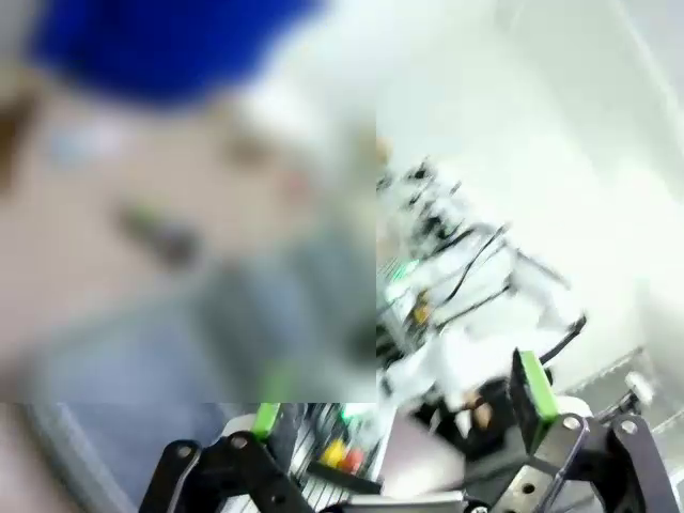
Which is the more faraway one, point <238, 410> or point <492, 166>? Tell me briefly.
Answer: Looks like point <492, 166>.
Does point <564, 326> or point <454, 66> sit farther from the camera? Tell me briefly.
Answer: Point <454, 66> sits farther back.
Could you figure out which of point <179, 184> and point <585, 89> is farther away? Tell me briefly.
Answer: The more distant is point <585, 89>.
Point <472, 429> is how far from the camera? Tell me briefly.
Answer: Approximately 2.22 metres.
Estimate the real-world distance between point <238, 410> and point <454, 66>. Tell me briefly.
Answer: Close to 3.69 metres.
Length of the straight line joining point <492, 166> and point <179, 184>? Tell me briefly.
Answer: They're about 3.30 metres apart.
